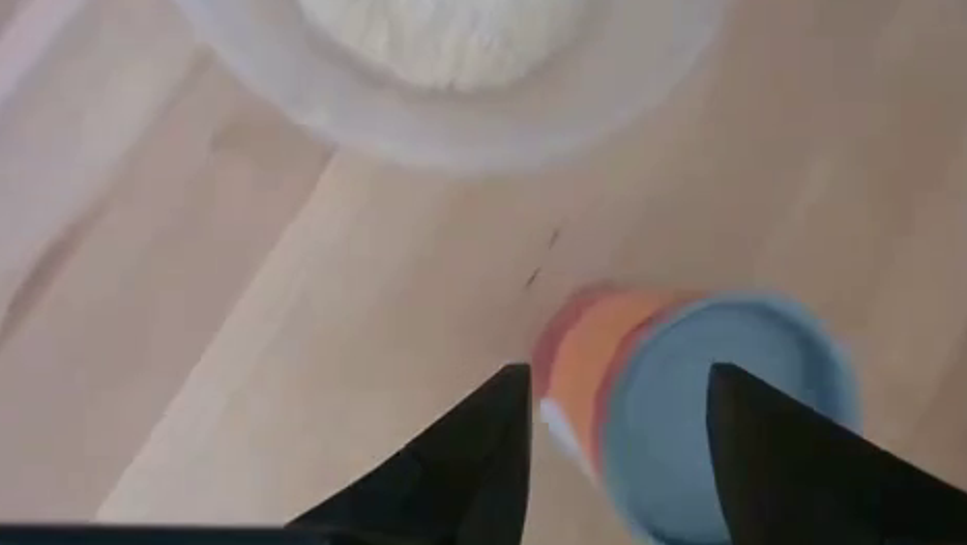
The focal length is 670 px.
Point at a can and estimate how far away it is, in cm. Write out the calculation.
Location: (634, 340)
Endpoints: (603, 486), (774, 295)
Apparent size = √((774 − 603)² + (486 − 295)²) = 256 px
True size ≈ 6.1 cm
Distance = focal length × true size ÷ apparent size = 670 × 6.1 ÷ 256 = 16.0 cm
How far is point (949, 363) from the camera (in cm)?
27.2
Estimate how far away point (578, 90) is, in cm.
23.2
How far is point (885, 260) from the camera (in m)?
0.264
